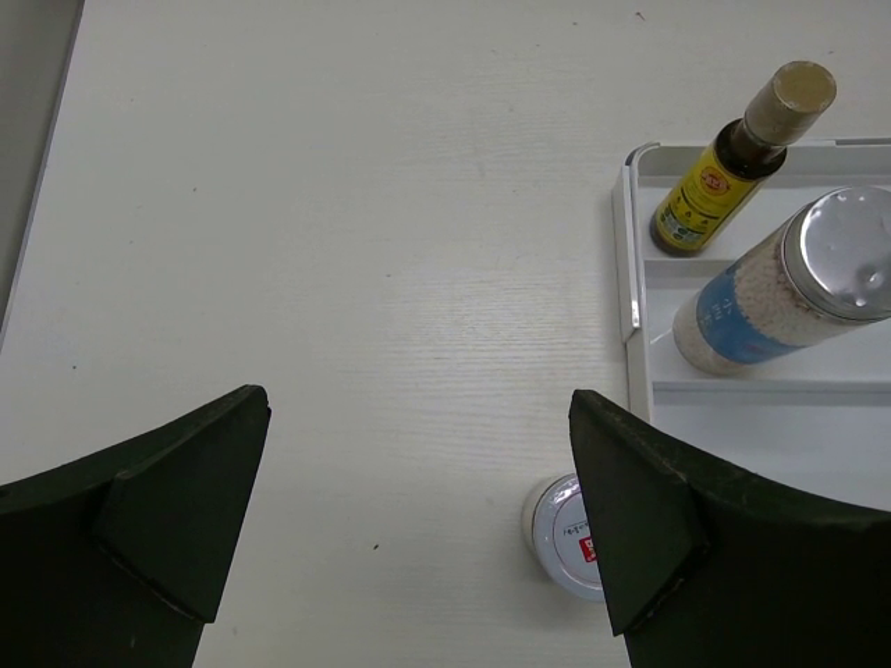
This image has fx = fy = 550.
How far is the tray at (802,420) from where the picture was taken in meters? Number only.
0.352

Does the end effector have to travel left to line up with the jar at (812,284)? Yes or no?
no

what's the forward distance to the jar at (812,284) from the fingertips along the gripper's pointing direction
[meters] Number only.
0.077

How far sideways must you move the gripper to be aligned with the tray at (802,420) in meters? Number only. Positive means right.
+0.244

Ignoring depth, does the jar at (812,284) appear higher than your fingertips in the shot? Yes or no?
yes

